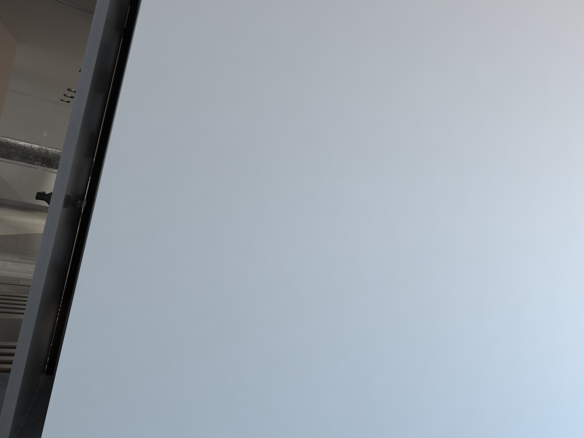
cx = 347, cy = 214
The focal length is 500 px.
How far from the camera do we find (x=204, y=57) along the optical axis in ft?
4.64

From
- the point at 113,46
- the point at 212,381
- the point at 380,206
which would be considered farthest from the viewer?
the point at 113,46

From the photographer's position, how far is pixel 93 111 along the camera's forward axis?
6.95 ft

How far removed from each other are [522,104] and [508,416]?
1.20 m

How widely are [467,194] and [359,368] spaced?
2.36 feet

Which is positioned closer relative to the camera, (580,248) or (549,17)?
(549,17)

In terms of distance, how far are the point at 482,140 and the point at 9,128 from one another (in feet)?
40.8

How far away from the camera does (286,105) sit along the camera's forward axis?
4.98 ft

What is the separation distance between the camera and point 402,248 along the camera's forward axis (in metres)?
1.71

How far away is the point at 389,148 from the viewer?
1671mm

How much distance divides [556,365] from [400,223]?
3.13 feet

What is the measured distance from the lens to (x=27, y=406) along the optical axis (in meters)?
2.19

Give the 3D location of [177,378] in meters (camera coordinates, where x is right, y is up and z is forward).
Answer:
(-0.49, -0.47, 1.44)

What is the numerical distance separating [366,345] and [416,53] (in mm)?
994

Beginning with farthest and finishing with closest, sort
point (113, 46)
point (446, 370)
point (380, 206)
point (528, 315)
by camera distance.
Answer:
point (113, 46) → point (528, 315) → point (446, 370) → point (380, 206)

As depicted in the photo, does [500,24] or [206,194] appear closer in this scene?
[206,194]

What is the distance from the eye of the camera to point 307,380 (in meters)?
1.60

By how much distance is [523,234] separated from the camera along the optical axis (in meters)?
1.93

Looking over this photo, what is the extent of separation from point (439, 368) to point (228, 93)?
118 cm

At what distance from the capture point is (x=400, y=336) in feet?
5.69

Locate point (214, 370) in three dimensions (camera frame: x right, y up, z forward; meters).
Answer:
(-0.39, -0.46, 1.48)

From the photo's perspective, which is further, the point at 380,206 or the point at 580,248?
the point at 580,248

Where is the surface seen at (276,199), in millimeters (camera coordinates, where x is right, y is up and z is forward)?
(-214, 45, 1524)
